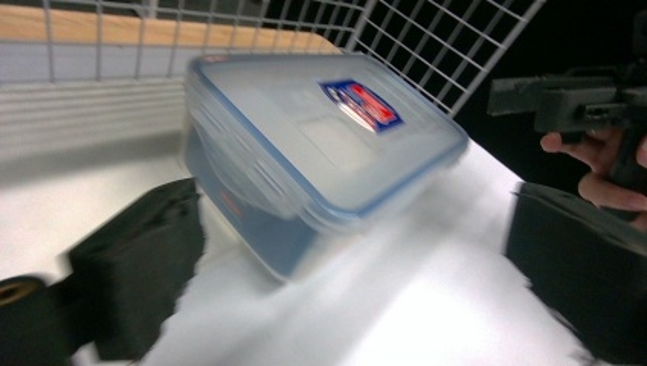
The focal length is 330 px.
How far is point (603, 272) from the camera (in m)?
0.06
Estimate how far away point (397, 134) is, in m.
0.21
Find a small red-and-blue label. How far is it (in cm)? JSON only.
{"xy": [360, 102], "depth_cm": 21.8}
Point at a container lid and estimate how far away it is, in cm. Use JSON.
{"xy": [356, 136], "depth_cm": 18.7}
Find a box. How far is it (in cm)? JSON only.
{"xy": [318, 145], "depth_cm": 16.6}
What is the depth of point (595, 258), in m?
0.07
